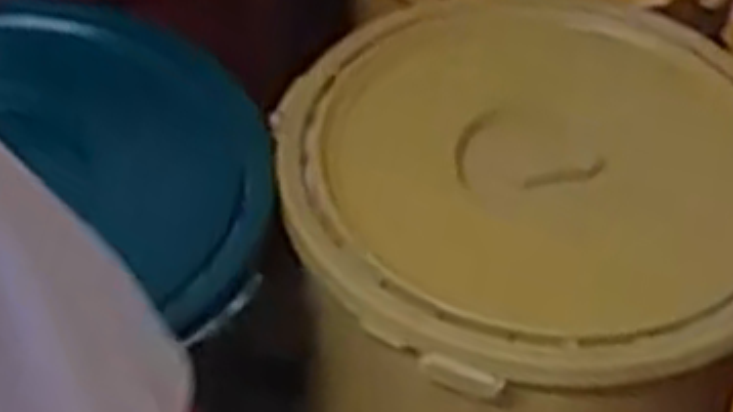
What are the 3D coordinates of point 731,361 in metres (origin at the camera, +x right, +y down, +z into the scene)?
(0.280, 0.119, 1.116)

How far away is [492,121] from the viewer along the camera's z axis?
124.8 centimetres

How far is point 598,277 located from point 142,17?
18.72 inches

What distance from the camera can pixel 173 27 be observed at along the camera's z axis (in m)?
1.326

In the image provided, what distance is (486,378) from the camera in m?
1.087

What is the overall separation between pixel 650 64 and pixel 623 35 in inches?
1.42

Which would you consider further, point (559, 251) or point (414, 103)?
point (414, 103)

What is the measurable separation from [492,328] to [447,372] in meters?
0.048

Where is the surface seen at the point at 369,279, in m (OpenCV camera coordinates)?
(0.003, 0.056, 1.130)

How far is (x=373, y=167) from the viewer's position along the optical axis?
128.9 cm

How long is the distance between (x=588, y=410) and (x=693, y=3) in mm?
450

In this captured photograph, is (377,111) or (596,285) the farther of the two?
(377,111)

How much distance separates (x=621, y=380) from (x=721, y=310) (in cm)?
9.4

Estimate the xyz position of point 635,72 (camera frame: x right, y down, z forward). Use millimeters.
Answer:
(251, -124, 1379)

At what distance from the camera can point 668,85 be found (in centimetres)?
136.0

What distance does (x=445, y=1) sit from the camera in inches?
55.79

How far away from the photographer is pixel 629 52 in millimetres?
1370

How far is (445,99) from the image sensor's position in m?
1.278

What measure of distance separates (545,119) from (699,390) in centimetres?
26.5

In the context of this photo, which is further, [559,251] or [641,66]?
[641,66]

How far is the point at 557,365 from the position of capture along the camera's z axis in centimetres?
107.8
